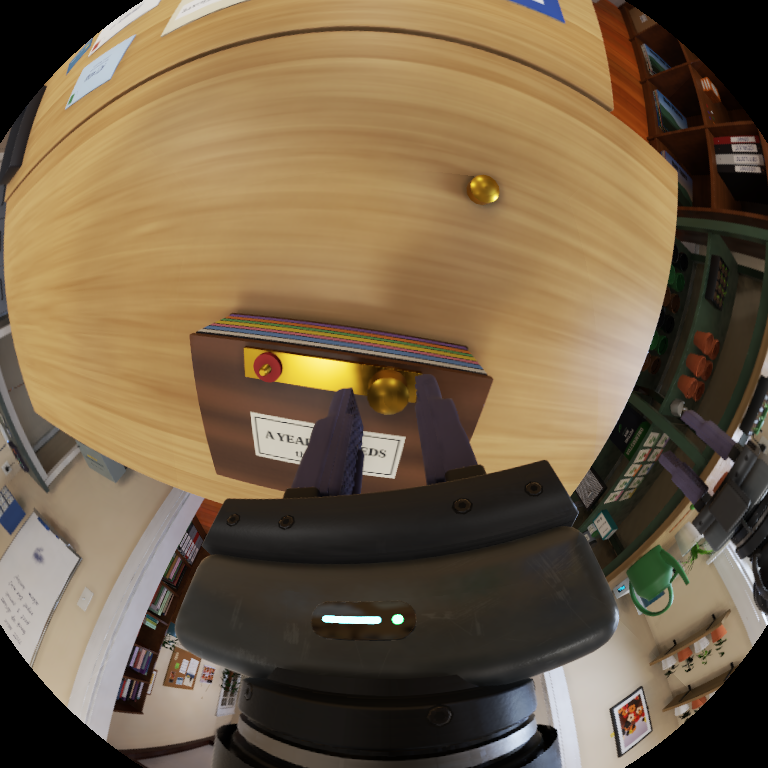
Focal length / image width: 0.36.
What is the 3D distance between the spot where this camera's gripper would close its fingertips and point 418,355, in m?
0.054

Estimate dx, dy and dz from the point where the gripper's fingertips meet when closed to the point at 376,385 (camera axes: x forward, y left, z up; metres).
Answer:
(0.002, 0.006, 0.010)

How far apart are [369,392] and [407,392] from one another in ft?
0.072

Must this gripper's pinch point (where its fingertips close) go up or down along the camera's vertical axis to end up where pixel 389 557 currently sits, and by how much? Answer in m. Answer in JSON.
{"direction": "down", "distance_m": 0.025}

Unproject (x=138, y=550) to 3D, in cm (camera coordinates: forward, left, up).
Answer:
(74.8, 117.6, -79.7)

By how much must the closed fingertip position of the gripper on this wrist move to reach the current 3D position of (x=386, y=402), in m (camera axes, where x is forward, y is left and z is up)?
(0.005, 0.001, 0.000)

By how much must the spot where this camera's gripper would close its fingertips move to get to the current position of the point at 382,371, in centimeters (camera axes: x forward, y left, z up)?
(1.0, 0.3, 1.8)

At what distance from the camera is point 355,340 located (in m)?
0.198

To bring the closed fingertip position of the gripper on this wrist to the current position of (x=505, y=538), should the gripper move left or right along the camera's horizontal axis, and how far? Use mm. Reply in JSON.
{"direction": "right", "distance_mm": 23}

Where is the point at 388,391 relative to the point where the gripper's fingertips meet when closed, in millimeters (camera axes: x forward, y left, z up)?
(1, 0, 7)

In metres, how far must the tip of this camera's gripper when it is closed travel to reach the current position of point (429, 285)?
0.118

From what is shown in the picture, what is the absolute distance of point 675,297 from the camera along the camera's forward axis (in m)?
0.754

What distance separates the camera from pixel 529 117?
13.6cm

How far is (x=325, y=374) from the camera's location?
0.173 m

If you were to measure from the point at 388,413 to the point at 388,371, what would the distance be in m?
0.025

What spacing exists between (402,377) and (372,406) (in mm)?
25

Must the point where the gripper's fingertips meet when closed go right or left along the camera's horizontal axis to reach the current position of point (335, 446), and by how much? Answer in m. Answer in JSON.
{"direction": "left", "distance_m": 0.021}

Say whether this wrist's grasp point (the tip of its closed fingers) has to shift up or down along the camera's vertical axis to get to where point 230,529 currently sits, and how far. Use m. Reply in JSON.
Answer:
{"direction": "down", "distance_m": 0.029}

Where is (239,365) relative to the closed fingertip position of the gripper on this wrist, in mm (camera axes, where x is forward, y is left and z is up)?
(21, 104, 24)

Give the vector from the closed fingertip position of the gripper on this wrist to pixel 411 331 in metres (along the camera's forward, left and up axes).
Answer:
(0.081, -0.022, 0.057)
